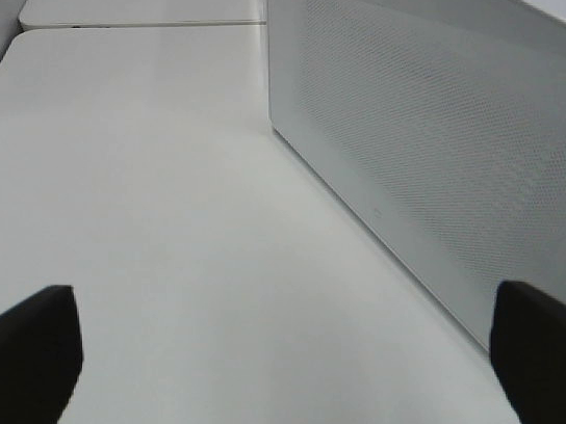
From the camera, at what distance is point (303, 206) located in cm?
46.4

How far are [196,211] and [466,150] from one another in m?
0.25

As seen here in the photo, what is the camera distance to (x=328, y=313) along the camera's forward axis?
0.40 metres

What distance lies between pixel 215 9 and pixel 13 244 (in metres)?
0.40

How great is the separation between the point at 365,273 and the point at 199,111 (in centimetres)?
26.0

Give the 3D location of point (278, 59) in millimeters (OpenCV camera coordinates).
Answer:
(-4, -134, 445)

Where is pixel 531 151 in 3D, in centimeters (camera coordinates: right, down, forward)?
(12.4, -3.1, 25.6)

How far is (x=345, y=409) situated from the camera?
35.2 cm

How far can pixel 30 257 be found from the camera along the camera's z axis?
439 mm

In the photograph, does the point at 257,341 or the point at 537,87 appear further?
the point at 257,341

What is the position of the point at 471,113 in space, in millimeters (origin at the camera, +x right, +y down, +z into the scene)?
(103, -54, 279)

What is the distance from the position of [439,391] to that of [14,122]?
0.49 m

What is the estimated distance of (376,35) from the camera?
318 mm

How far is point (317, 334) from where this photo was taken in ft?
1.27

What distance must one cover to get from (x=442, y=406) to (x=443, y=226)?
0.12 meters

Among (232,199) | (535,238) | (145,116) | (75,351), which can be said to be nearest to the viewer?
(75,351)

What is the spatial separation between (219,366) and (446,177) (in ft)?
0.68

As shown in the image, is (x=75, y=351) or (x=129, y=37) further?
(x=129, y=37)

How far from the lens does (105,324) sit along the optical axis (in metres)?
0.40

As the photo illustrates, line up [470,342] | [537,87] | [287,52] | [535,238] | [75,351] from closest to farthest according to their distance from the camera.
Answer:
[75,351] → [537,87] → [535,238] → [470,342] → [287,52]

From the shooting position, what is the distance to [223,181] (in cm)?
48.7

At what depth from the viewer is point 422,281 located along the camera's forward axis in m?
0.41

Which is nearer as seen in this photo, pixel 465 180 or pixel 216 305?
pixel 465 180
